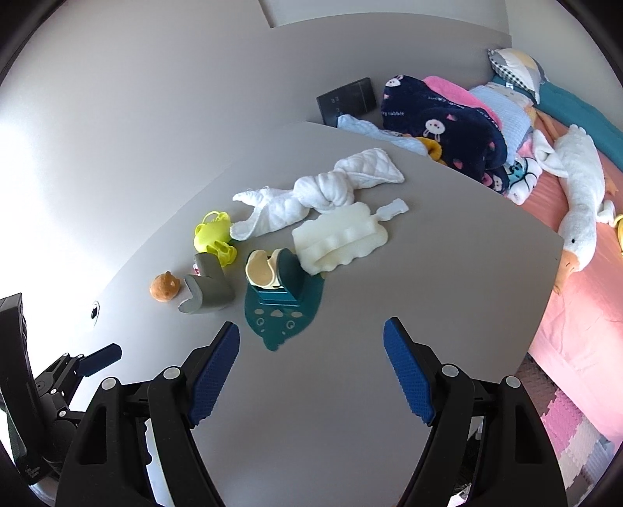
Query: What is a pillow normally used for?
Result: It is normally used to support the head while resting or sleeping.
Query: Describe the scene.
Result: A robot gripper is held over a grey table with a few small items on it, including a twisted white cloth and a lime green object. Behind the table is a bed with pink bedding, a pile of clothes or fabrics and a white plush bird.
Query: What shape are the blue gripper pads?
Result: Flat and roughly rectangular
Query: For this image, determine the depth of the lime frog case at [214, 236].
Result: 10.3 inches
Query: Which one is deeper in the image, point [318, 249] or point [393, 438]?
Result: point [318, 249]
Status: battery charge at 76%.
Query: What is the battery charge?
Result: The battery charge is 76%.
